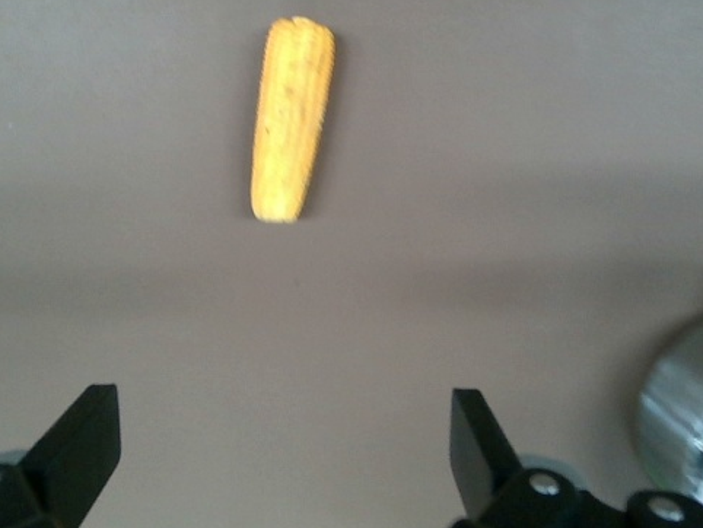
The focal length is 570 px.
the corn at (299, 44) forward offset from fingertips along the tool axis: 26.2 cm
